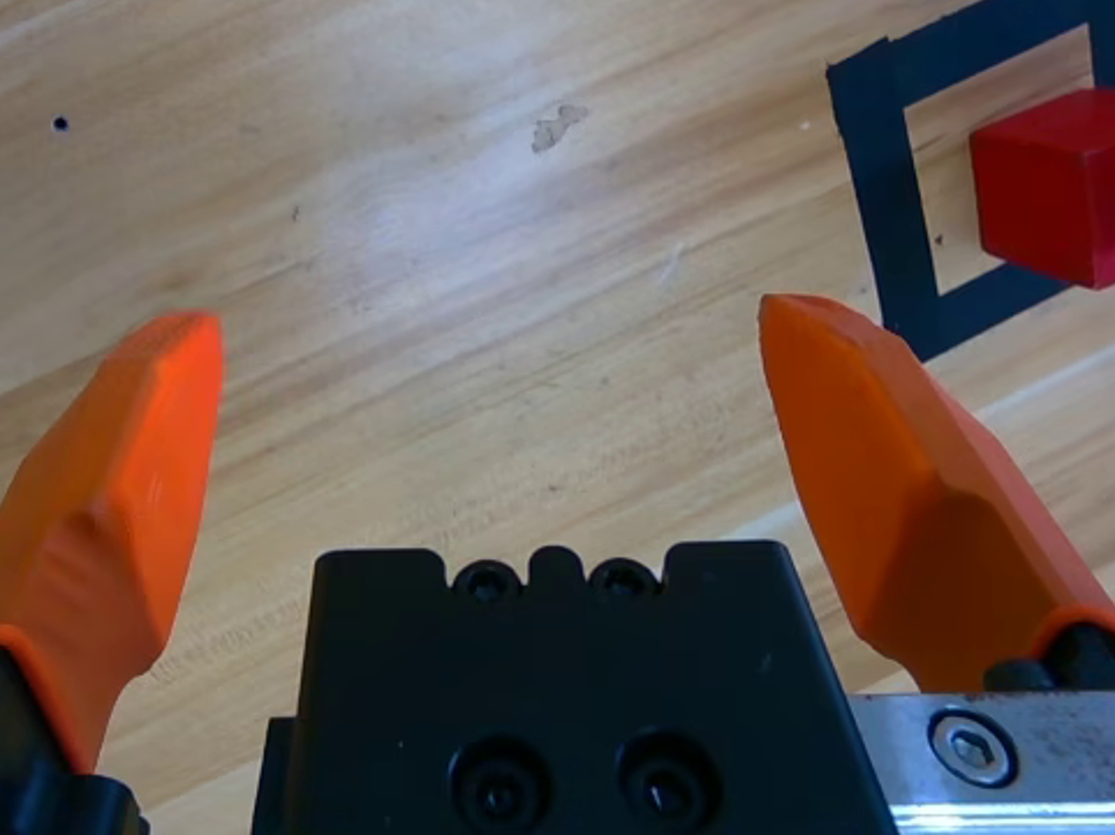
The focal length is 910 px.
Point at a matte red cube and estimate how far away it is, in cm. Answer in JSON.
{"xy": [1053, 181], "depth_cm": 24.1}
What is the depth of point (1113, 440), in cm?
31.4
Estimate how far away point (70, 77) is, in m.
0.209
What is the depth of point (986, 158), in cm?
26.1
